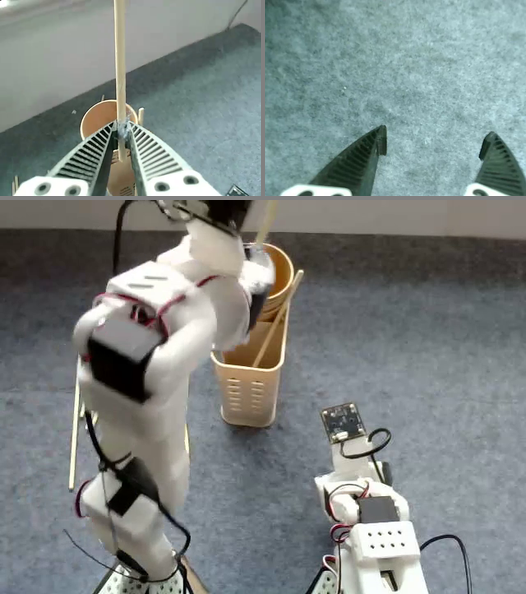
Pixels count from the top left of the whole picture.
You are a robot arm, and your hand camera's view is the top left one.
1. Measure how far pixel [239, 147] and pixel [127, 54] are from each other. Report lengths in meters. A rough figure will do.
0.34 meters
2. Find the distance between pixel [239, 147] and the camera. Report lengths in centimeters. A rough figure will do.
40 centimeters
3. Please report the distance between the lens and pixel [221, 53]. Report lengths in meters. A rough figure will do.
0.58 meters
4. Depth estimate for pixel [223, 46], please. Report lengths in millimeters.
600 millimeters
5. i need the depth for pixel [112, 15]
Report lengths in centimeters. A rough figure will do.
39 centimeters
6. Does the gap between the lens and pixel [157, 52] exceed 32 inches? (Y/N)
N
